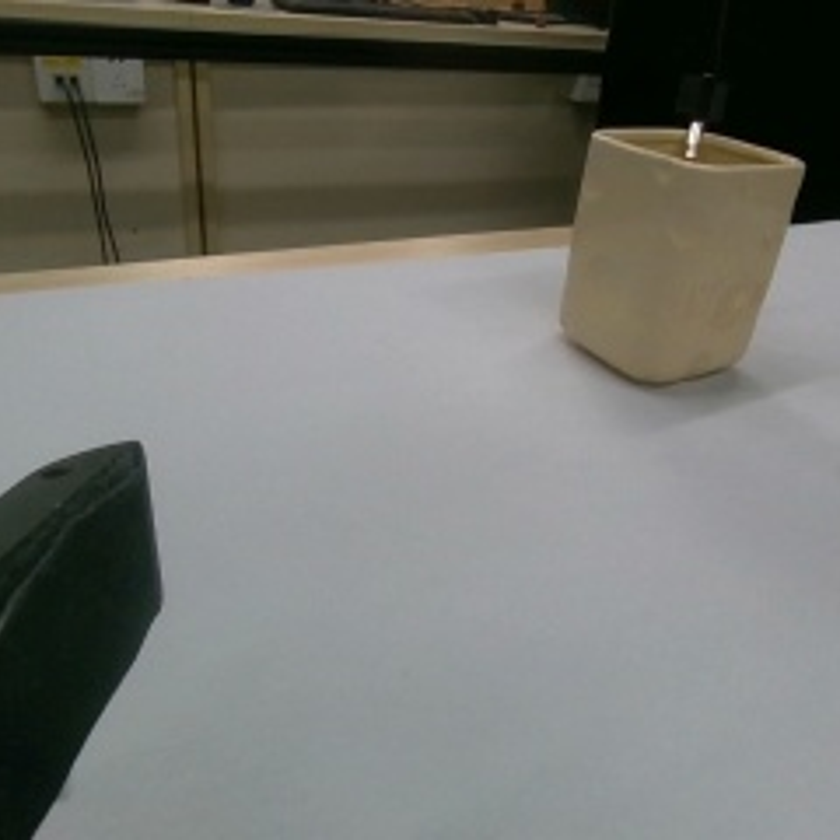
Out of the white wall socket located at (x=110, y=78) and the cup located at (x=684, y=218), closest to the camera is the cup.
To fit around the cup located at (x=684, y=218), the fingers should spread 9.7 centimeters.
